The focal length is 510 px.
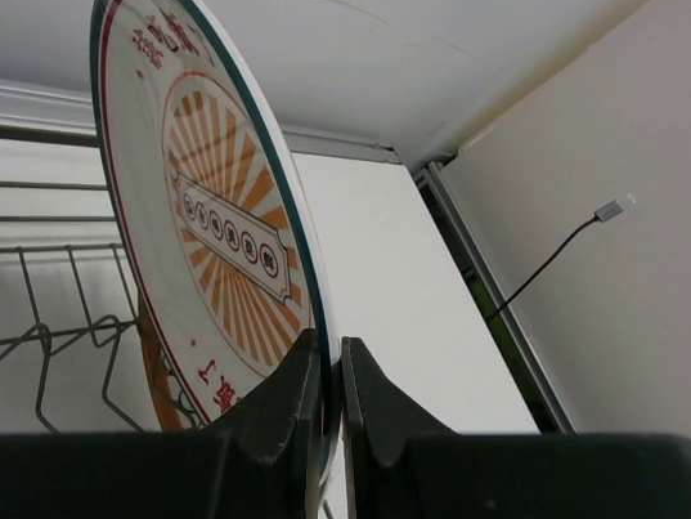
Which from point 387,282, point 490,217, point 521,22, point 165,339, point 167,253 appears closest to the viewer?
point 167,253

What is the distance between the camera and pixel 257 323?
192 mm

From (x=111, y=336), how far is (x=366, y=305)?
266 millimetres

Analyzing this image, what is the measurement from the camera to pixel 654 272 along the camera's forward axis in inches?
28.51

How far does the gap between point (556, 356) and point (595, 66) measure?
1.489ft

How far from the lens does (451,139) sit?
0.92 metres

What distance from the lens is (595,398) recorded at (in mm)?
794

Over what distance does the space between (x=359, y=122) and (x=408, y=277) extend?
10.14 inches

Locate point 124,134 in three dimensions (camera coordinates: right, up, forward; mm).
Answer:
(-100, 56, 226)

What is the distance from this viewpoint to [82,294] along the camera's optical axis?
1.166ft

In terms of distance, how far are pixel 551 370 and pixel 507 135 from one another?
401mm

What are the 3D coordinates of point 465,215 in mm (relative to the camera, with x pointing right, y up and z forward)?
(219, 80, 935)

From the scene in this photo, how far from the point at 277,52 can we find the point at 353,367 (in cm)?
50.1

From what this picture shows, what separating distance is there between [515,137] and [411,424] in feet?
2.81

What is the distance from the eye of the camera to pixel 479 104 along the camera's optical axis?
0.85 meters

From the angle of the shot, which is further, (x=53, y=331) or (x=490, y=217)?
(x=490, y=217)

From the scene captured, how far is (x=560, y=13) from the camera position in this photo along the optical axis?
2.292 feet

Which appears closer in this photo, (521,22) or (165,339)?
(165,339)

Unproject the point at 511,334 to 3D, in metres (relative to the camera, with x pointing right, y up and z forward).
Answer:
(0.285, -0.128, 0.870)

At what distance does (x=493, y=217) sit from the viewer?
35.36 inches

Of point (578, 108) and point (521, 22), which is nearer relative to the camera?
point (521, 22)

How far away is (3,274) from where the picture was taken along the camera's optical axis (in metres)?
0.33

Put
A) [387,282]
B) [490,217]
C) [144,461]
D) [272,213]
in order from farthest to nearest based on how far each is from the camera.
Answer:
[490,217]
[387,282]
[272,213]
[144,461]
